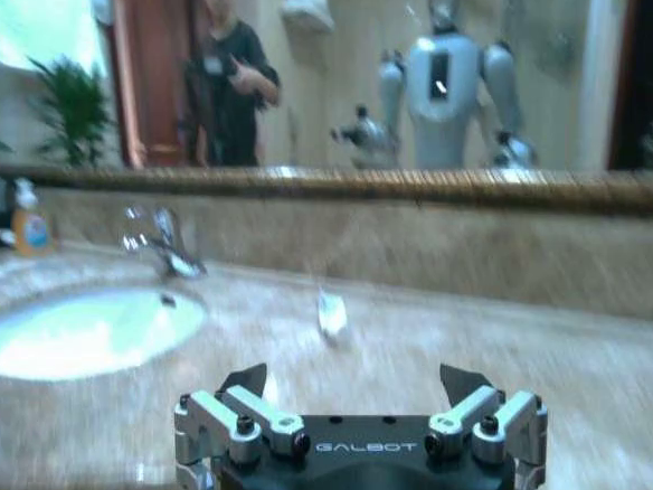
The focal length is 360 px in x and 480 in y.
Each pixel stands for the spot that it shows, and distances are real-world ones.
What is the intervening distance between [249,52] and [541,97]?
2082 millimetres

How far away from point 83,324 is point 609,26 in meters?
2.163

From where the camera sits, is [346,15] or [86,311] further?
[346,15]

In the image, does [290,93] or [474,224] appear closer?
[474,224]

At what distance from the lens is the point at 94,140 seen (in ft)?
4.476

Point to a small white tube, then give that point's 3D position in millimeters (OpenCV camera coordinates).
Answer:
[332, 314], at (11, 90, 623)

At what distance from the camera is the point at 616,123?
1396 millimetres

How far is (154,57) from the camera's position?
2.467 meters

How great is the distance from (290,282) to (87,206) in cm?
71.0

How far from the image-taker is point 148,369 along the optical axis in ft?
1.657

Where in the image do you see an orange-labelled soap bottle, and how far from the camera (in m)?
(27, 219), 1.054 m

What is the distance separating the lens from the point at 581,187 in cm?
55.6

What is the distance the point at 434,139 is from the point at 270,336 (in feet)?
3.376

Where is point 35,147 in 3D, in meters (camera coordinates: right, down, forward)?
(-1.082, -0.272, 1.383)

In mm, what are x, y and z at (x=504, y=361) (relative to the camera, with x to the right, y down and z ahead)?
(248, 122, 497)

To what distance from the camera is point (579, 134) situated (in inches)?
68.74

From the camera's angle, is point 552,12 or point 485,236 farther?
point 552,12

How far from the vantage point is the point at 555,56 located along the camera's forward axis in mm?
2522

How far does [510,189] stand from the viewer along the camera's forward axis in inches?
23.64
